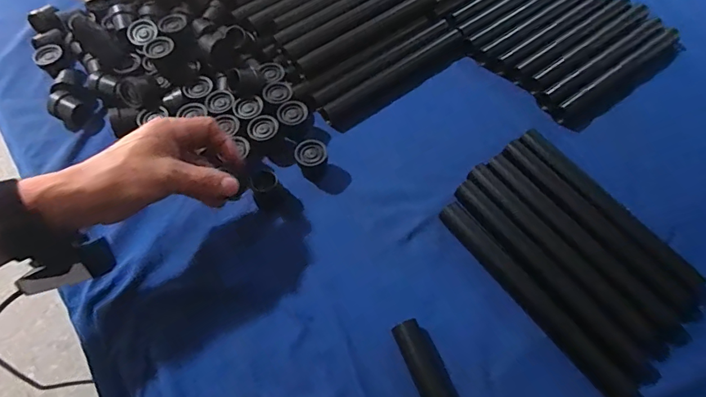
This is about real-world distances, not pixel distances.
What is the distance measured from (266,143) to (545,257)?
0.33 meters

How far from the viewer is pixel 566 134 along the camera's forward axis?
506 millimetres

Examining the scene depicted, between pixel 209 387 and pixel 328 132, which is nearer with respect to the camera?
pixel 209 387

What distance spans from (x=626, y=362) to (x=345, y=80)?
422mm

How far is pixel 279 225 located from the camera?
0.46 m

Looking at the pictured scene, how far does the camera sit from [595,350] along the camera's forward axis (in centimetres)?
36.9

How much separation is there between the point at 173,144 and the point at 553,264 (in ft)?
1.22

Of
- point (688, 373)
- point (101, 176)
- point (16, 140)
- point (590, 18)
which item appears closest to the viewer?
point (101, 176)

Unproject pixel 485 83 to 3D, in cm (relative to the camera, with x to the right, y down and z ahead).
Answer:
(17.3, -15.1, 55.5)

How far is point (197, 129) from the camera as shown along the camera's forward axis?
0.39m

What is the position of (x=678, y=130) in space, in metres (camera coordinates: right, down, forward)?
(0.399, -0.083, 0.519)

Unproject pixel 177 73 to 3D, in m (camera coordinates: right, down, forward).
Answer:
(-0.224, -0.159, 0.541)

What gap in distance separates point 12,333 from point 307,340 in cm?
116.8

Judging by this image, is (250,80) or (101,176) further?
(250,80)

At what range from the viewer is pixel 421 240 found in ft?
1.44

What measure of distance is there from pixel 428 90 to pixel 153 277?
1.289 ft

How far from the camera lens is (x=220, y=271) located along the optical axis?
1.418 ft

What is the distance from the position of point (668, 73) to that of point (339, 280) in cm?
50.5

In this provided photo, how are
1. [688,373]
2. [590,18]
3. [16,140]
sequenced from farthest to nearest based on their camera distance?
[590,18] → [16,140] → [688,373]

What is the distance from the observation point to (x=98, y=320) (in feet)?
1.34

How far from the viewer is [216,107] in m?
0.51

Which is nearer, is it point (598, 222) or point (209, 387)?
point (209, 387)

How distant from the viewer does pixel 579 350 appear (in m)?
0.37
